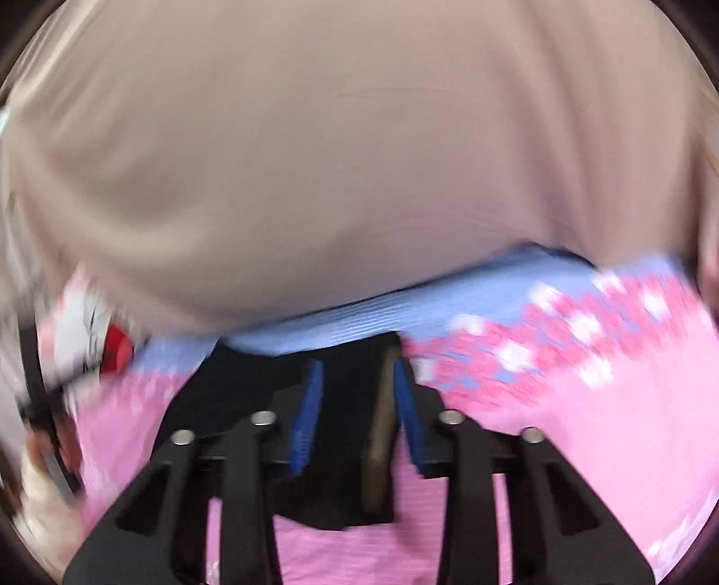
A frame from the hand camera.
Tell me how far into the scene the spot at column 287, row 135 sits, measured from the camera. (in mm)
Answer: 216
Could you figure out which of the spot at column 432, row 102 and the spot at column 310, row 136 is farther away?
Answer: spot at column 310, row 136
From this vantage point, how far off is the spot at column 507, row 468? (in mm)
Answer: 65
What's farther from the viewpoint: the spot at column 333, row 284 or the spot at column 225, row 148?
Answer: spot at column 333, row 284
